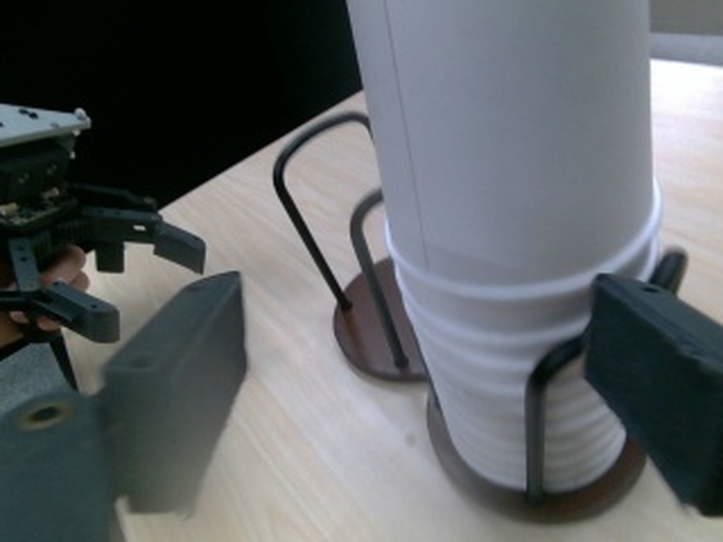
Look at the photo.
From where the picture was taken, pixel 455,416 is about 20.7 cm away.
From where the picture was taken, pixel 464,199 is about 12.5 cm away.
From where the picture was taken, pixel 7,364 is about 148.9 cm away.
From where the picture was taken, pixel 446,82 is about 10.9 cm away.
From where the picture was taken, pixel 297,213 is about 28.3 cm away.
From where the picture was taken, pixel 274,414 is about 30.3 cm away.
